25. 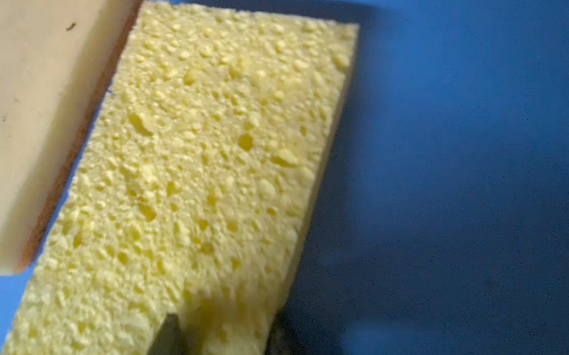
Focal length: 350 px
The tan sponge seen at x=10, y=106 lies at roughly 11.2 cm from the camera.
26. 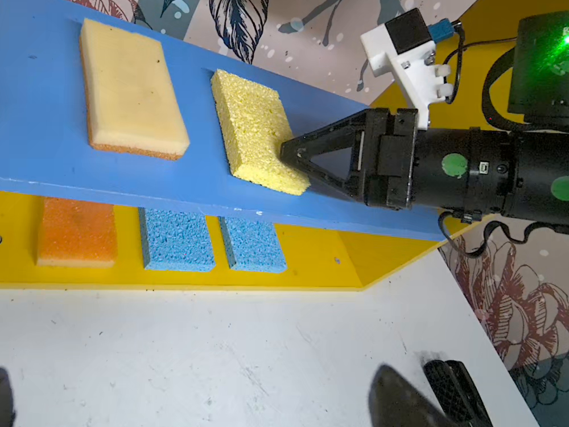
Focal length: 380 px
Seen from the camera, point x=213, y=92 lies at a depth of 36.3 cm.
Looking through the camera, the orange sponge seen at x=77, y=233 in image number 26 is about 31.8 cm away.
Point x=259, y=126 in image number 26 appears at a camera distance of 35.3 cm.
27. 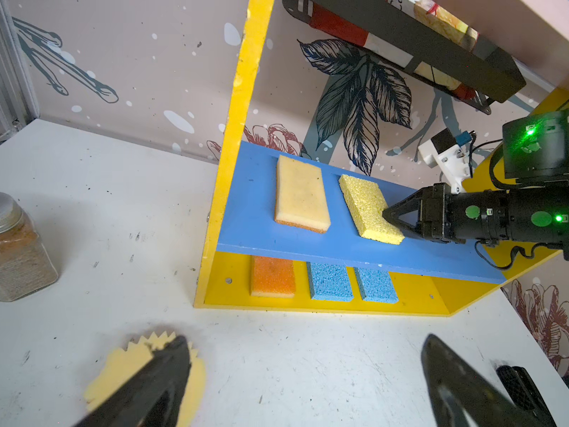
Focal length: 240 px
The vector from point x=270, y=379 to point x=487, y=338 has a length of 48.8 cm.
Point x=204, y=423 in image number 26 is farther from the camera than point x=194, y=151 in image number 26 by 4.7 cm.
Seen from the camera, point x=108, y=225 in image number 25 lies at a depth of 9.2 cm.
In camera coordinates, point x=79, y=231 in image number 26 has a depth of 32.0 cm.
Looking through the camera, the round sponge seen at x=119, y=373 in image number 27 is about 25.5 cm away.
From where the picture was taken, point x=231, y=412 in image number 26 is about 37.3 cm away.
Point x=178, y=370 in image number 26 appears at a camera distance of 35.7 cm.
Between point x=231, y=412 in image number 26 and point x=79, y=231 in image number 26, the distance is 20.9 cm.
